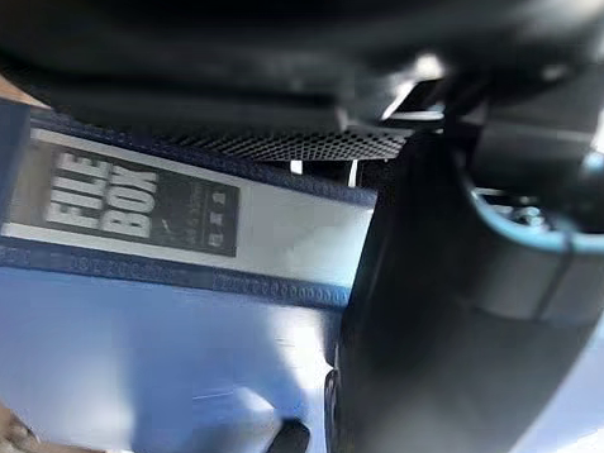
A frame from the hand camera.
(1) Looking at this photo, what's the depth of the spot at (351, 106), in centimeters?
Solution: It's roughly 6.8 centimeters from the lens.
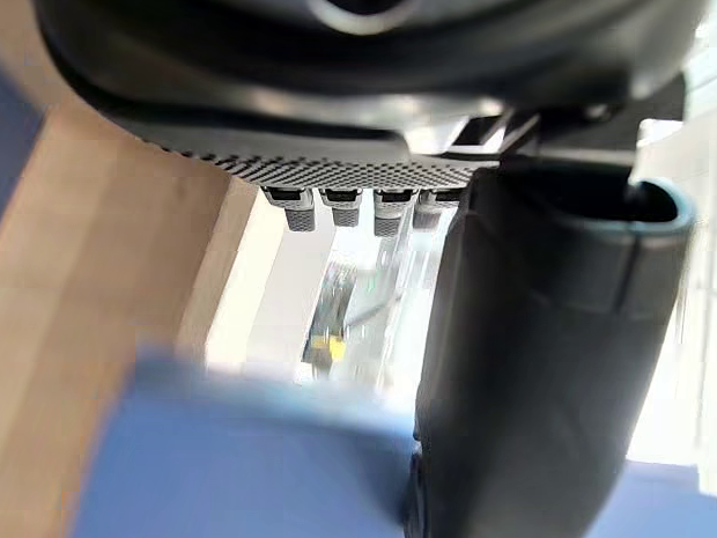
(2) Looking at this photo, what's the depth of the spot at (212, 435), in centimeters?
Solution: It's roughly 10.3 centimeters from the lens.
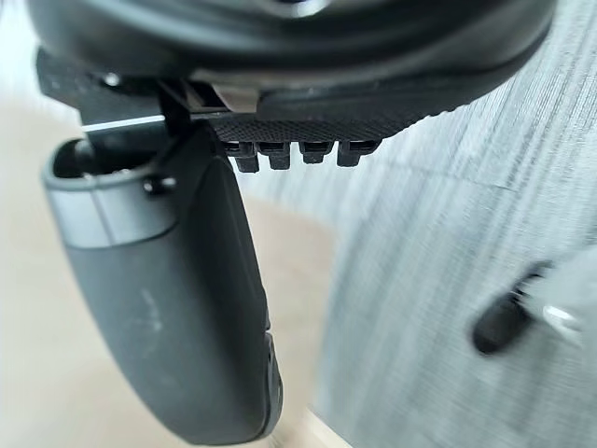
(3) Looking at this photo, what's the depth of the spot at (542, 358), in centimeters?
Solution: It's roughly 44.7 centimeters from the lens.
